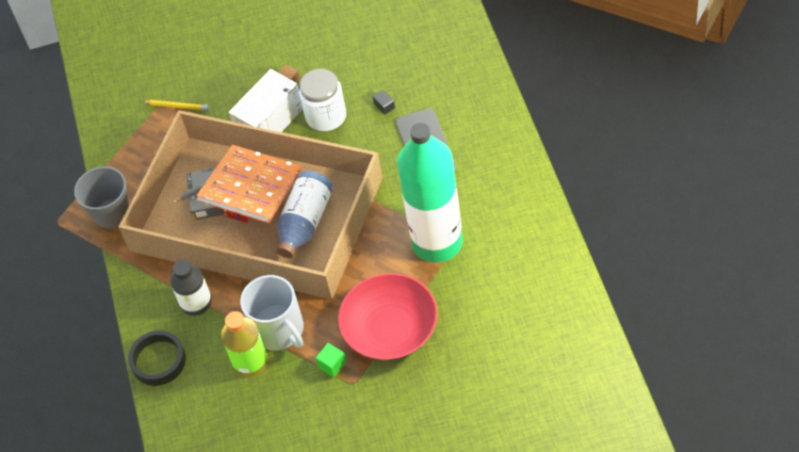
By my estimate, the mug at x=273, y=312 is 2.61 metres from the camera.
A string stretched from the surface at x=578, y=307 to the jar at x=322, y=100 would measure 0.59 metres.
Seen from the camera, the jar at x=322, y=100 lies at a depth of 2.74 metres.
Of the surface at x=578, y=307 and the surface at x=90, y=254, the camera is closer to the surface at x=578, y=307.
From where the picture was taken, the bowl at x=387, y=316 is about 2.58 metres away.
The camera depth at the surface at x=79, y=157 is 3.96 metres.
